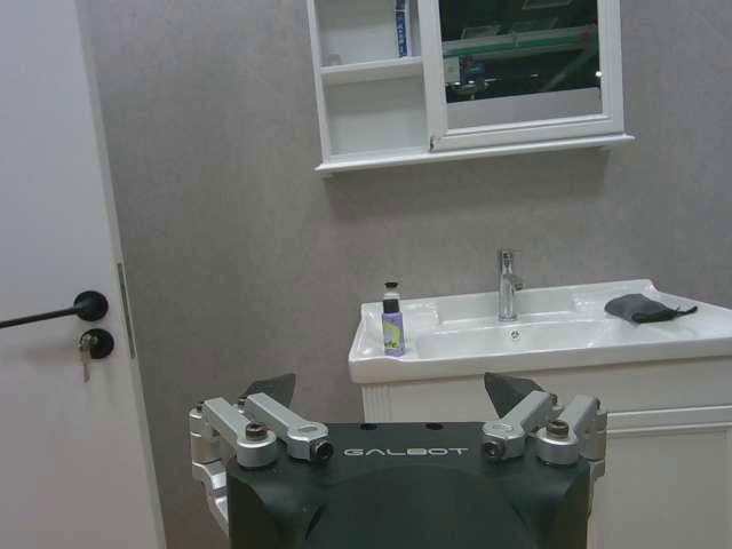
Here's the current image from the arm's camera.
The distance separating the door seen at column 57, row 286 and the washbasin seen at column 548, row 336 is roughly forty-one inches.
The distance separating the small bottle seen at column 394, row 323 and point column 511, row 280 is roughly sixteen inches.
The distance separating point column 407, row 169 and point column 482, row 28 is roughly fifteen inches.
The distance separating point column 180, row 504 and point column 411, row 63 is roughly fifty-seven inches.
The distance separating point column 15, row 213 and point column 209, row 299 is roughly twenty-three inches.
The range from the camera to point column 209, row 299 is fifty-one inches.
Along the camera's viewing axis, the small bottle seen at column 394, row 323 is thirty-eight inches out.
